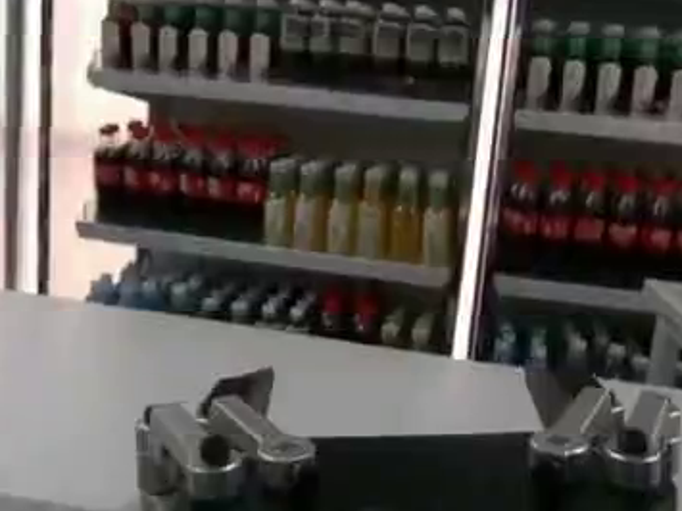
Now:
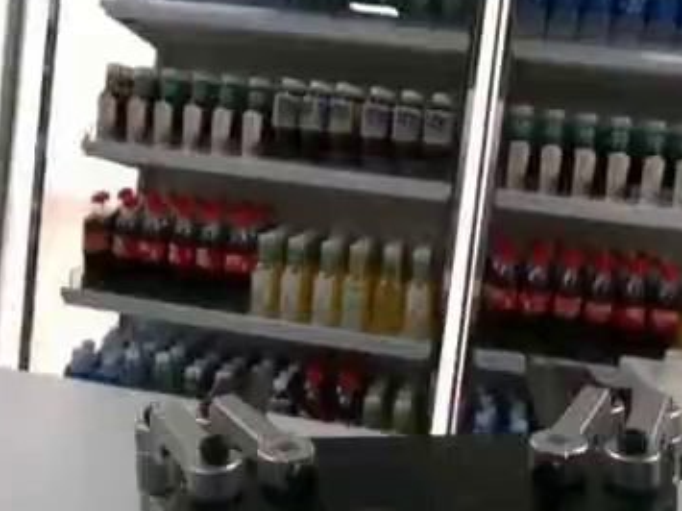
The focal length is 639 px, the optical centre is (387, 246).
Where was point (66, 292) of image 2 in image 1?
[81, 226]
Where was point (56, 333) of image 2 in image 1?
[74, 265]
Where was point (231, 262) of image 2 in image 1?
[243, 192]
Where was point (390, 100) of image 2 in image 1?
[403, 17]
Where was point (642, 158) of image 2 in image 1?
[671, 72]
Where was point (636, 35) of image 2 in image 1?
out of view
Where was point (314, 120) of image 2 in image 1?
[324, 41]
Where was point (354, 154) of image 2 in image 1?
[366, 76]
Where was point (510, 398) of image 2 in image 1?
[530, 326]
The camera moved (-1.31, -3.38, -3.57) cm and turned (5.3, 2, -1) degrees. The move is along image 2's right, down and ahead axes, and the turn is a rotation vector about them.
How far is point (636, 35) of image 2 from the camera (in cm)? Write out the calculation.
Match in image 1: out of view, so can't triangulate
Estimated depth ≈ 141.1 cm
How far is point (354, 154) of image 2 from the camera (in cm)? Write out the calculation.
Match in image 1: (366, 76)
Lens distortion: small
Corrected for the turn = (366, 76) rotated by (-5.3, -2, 1) degrees = (347, 137)
Disparity in y = 137 - 154 = -17 px
Pixels from centre = 137 - 246 = -109 px
Depth = (focal length * move down - pixels from centre * move ahead) / disparity = (639 * (-3.38) - (-109) * (-3.57)) / (-17) = (-2159.82 - 389.13) / (-17) = -2548.95 / (-17) = 149.9 cm
